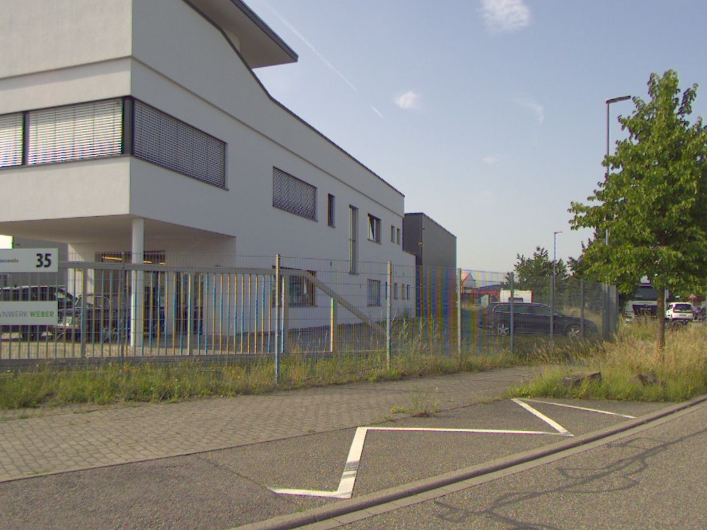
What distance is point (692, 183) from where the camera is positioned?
12.3m

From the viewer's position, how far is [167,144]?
18.3 m

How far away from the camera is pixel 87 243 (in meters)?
23.6

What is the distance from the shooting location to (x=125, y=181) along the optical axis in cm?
1598

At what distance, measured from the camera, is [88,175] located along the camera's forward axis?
16.3 metres

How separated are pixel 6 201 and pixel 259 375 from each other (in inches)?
455

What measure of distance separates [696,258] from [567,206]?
8.27 ft

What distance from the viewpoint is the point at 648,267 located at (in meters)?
12.3

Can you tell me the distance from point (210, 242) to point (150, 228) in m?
2.35

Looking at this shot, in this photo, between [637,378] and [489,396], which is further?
[637,378]

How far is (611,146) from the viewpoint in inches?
554

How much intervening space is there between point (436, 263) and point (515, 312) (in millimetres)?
3804

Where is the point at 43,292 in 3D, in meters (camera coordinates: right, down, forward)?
(-5.48, 0.47, 10.50)

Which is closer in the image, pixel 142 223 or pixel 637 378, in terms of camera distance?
pixel 637 378

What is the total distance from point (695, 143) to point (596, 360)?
4272 millimetres

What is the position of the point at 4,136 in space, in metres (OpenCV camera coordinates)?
(-10.20, -3.63, 17.40)

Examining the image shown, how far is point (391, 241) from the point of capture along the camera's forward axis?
45.0 m

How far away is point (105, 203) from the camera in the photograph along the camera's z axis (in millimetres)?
16107

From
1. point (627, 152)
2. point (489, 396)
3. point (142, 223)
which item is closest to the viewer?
point (489, 396)

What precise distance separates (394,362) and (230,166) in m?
12.3

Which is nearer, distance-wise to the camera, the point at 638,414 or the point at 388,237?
the point at 638,414

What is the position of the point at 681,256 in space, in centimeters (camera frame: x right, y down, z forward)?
(592, -14, 1199)

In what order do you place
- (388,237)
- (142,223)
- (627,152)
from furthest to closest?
(388,237), (142,223), (627,152)
